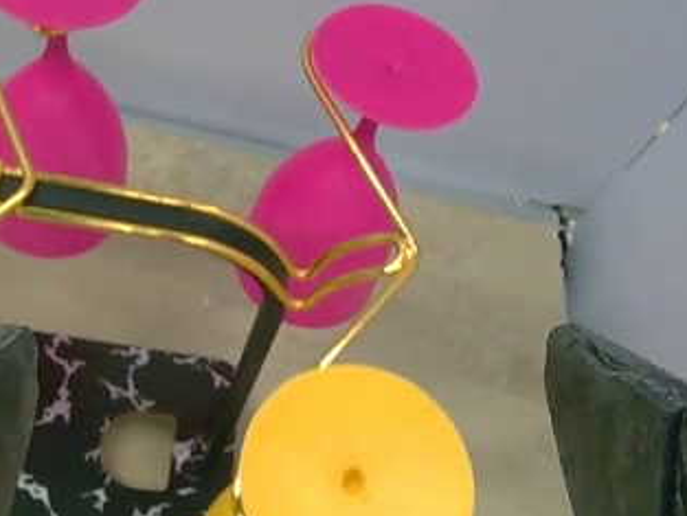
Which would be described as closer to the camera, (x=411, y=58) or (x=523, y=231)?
(x=411, y=58)

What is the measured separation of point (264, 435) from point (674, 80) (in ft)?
1.708

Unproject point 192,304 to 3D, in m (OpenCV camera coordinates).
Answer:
(-0.110, 0.033, 0.619)

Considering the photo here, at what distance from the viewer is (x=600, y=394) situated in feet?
0.419

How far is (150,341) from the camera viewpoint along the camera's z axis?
0.594 metres

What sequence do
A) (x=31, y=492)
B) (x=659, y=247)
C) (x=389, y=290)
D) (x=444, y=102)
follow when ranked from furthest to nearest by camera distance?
1. (x=659, y=247)
2. (x=31, y=492)
3. (x=444, y=102)
4. (x=389, y=290)

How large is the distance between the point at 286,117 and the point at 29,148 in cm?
32.4

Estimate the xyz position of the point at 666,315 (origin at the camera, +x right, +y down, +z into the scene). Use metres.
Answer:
(0.234, 0.042, 0.641)

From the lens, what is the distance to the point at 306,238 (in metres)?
0.429

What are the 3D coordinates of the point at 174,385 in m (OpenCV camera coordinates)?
(-0.112, 0.084, 0.562)

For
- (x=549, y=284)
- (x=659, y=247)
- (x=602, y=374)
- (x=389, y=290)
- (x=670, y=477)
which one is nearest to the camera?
(x=670, y=477)

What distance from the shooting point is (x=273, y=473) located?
0.263m

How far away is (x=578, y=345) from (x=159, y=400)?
451mm

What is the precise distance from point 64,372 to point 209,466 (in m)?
0.111

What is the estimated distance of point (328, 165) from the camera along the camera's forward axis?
1.390 feet

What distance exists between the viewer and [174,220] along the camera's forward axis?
319 mm

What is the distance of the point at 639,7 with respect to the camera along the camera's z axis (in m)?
0.613

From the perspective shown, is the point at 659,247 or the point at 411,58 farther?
the point at 659,247

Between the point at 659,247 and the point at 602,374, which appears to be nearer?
the point at 602,374

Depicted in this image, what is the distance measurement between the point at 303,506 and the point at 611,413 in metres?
0.155

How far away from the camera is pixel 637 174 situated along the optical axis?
0.726m

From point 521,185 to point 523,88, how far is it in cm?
11.3

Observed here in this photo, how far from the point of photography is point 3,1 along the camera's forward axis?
345 millimetres
